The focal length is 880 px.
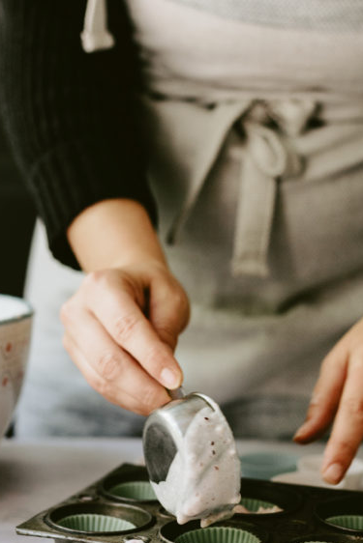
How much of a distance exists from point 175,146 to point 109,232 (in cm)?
21

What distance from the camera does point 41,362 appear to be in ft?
3.91

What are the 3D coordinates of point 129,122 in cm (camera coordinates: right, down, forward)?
(-6, -18, 109)

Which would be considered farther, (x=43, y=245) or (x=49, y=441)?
(x=43, y=245)

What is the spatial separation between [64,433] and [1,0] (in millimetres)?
567

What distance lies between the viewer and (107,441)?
105 cm

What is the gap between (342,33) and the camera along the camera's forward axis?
104 cm

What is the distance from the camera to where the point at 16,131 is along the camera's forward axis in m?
1.06

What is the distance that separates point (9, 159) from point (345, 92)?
4.00 feet

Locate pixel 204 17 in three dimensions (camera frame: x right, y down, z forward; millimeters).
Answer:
(27, -298, 1043)

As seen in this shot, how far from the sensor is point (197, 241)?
3.69 ft

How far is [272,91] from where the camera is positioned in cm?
109

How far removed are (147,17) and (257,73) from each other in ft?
0.49

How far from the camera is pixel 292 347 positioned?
3.63ft

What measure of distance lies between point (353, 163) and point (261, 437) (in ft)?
1.18

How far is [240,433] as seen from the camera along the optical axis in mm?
1116

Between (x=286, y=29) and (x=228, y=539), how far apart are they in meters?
0.61

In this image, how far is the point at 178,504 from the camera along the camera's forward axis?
0.64 m

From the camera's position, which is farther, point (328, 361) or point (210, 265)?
point (210, 265)

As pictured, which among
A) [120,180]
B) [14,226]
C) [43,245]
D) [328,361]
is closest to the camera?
[328,361]

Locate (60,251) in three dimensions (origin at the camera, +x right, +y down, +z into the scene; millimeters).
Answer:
(-140, -23, 1016)

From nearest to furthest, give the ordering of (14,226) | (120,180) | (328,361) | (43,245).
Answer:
1. (328,361)
2. (120,180)
3. (43,245)
4. (14,226)
